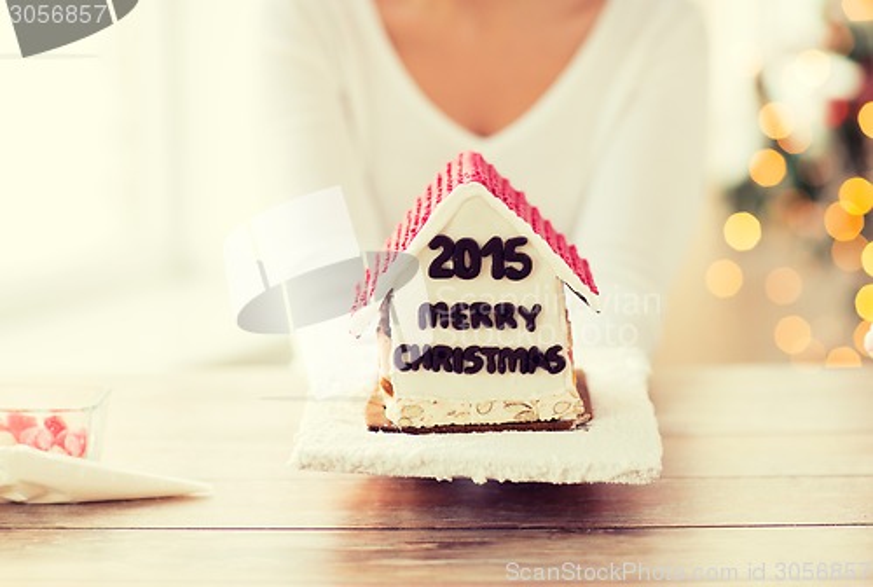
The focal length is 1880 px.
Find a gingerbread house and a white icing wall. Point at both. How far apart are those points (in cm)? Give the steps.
Gingerbread house: pixel (477, 313), depth ≈ 119.7 cm
White icing wall: pixel (481, 290), depth ≈ 119.1 cm
Offset across the image ≈ 1.5 cm
Depth offset = 119.7 − 119.1 = 0.6 cm
Distance = √(offset across the image² + depth offset²) = √(1.5² + 0.6²) = 1.6 cm
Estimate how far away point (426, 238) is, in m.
1.177
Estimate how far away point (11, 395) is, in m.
1.290
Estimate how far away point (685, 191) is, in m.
1.762
